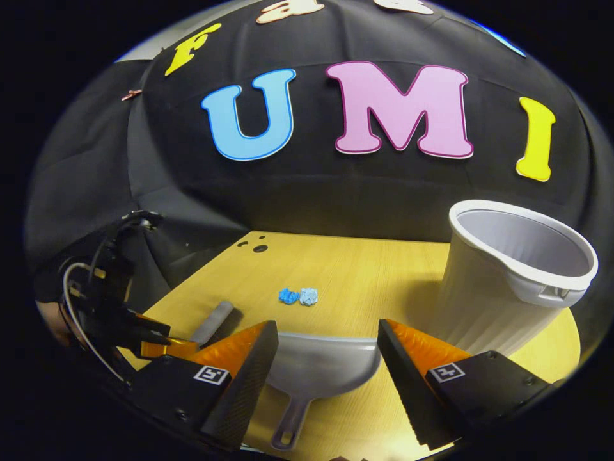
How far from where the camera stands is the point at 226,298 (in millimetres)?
457

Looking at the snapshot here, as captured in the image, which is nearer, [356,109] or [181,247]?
[356,109]

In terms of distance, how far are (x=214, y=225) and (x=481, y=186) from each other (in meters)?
0.948

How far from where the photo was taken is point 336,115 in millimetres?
444

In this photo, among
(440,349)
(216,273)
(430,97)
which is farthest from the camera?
(216,273)

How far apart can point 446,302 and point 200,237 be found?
2.790ft

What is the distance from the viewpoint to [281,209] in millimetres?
677

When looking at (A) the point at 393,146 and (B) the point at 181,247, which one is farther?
(B) the point at 181,247

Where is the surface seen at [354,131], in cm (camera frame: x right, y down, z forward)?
(11.5, -28.5, 45.3)

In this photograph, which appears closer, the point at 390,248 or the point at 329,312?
the point at 329,312

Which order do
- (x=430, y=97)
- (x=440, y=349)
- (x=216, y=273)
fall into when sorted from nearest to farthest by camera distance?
(x=440, y=349)
(x=430, y=97)
(x=216, y=273)

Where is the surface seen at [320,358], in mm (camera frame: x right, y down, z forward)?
(18, 236, 271)

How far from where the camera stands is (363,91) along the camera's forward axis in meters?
0.380

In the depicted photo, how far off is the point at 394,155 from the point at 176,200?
804mm

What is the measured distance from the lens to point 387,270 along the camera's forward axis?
0.491m

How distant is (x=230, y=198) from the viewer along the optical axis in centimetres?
70.5

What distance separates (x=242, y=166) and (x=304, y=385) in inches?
26.03

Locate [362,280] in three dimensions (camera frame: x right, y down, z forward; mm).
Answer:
(133, 139, 470)

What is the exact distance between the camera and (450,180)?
43.7 cm

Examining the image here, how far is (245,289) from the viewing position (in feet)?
1.604

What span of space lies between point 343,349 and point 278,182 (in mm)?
533

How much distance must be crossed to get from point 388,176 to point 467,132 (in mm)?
272

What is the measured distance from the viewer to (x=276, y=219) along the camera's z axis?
2.333ft
